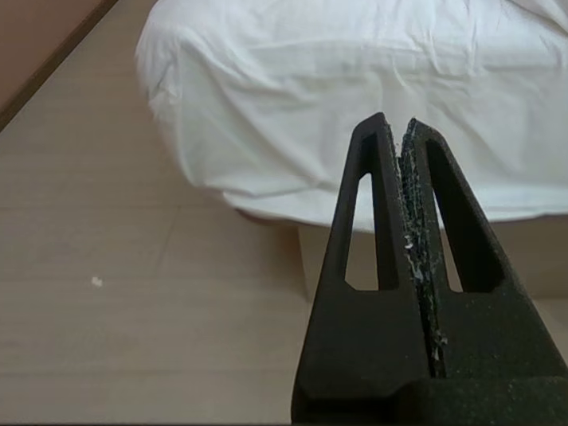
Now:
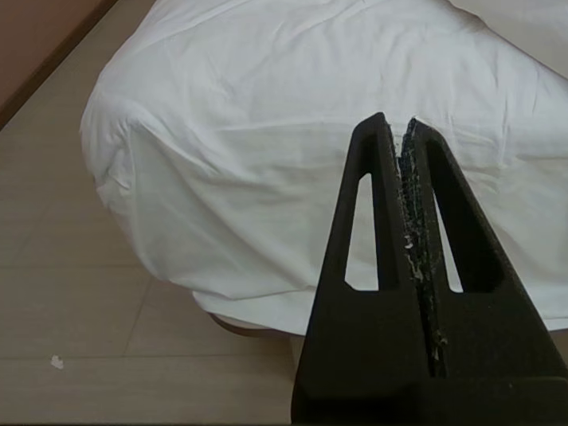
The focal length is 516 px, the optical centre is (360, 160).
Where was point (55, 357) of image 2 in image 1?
[95, 277]
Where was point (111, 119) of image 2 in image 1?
[164, 39]
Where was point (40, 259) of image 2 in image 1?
[76, 200]
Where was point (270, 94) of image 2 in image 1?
[290, 20]
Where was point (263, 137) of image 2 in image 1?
[285, 52]
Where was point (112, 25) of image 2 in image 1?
[129, 5]
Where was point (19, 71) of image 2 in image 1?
[47, 43]
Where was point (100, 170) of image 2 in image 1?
[153, 84]
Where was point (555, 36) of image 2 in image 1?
out of view
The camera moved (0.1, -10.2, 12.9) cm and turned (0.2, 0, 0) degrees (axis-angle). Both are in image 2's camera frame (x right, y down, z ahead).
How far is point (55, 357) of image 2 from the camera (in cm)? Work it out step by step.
Same point in image 1: (95, 277)
Lens distortion: small
Corrected for the turn = (95, 277) rotated by (-0.2, 0, 0) degrees = (95, 279)
Parallax in y = 279 − 357 = -78 px
Pixels from centre = 279 − 160 = 119 px
Depth = (focal length × move down − pixels from centre × move ahead) / parallax = (516 × (-10.2) − 119 × 12.9) / (-78) = (-5263.2 − 1535.1) / (-78) = -6798.3 / (-78) = 87.2 cm
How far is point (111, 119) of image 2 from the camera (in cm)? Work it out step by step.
Same point in image 1: (164, 39)
Lens distortion: small
Corrected for the turn = (164, 39) rotated by (-0.2, 0, 0) degrees = (164, 41)
Parallax in y = 41 − 119 = -78 px
Pixels from centre = 41 − 160 = -119 px
Depth = (focal length × move down − pixels from centre × move ahead) / parallax = (516 × (-10.2) − (-119) × 12.9) / (-78) = (-5263.2 − (-1535.1)) / (-78) = -3728.1 / (-78) = 47.8 cm
